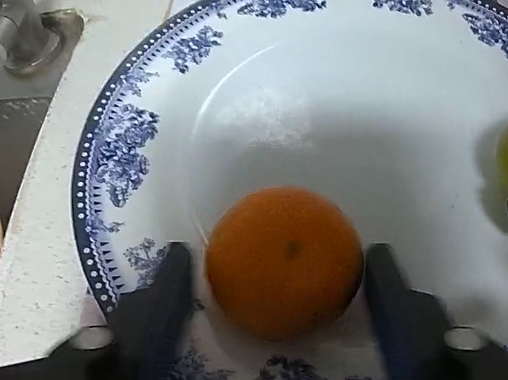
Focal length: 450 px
What would you say the width of the small orange at <284, 252> is?
Just about 37 millimeters.
What's the distance from my viewpoint to the blue-rimmed white plate?
181 millimeters from the camera.
I'd like the distance from the camera to the small orange at <284, 252>.
Around 96 millimeters.
